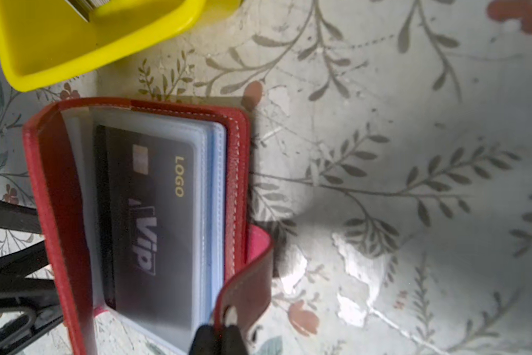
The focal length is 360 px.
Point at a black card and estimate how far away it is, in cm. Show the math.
Pixel: (152, 210)
Endpoints: (145, 134), (152, 331)
Span in pixels = sqrt((152 - 145)**2 + (331 - 134)**2) = 197 px
True span ~ 8.2 cm
Distance from the camera = focal length * true span / span in pixels = 360 * 8.2 / 197 = 15.0 cm
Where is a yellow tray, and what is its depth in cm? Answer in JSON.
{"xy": [50, 45], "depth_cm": 14.4}
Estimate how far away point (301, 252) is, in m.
0.129
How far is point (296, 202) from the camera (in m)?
0.127
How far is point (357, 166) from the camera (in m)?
0.114
